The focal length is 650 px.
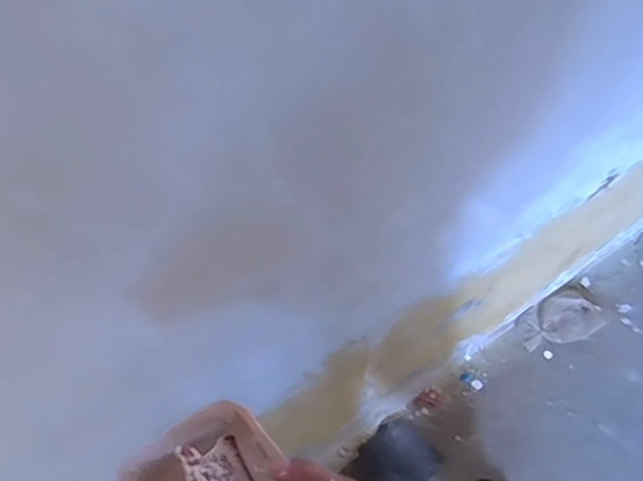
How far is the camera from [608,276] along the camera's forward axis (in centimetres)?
171.8

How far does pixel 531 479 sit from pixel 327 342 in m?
0.79

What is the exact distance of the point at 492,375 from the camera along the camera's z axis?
1.59m

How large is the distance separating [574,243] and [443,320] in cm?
42.0

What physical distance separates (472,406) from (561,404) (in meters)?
0.21

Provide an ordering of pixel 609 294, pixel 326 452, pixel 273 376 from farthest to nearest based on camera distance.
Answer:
pixel 609 294 > pixel 326 452 > pixel 273 376

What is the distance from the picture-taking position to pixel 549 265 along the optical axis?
1.51m

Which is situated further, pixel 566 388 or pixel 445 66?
pixel 566 388

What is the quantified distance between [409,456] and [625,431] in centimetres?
52.2

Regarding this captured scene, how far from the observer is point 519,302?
1585mm

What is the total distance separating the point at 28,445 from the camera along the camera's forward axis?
0.69 m

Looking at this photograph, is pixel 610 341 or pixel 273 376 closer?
pixel 273 376

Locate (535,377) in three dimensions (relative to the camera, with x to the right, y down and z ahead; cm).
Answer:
(53.0, 33.9, 159.5)

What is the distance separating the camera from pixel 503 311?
158.5 cm

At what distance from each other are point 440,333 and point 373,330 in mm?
315

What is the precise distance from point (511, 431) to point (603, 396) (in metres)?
0.25

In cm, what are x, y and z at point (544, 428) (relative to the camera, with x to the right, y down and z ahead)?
(53.1, 44.9, 154.0)

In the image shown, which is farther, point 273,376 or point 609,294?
point 609,294

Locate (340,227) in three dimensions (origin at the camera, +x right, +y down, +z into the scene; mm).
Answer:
(25, -17, 853)

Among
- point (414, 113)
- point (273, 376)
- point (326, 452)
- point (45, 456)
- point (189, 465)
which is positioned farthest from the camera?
point (326, 452)

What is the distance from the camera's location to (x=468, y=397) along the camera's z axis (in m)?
1.57

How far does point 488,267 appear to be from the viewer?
1.20 metres

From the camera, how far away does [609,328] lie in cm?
163.6
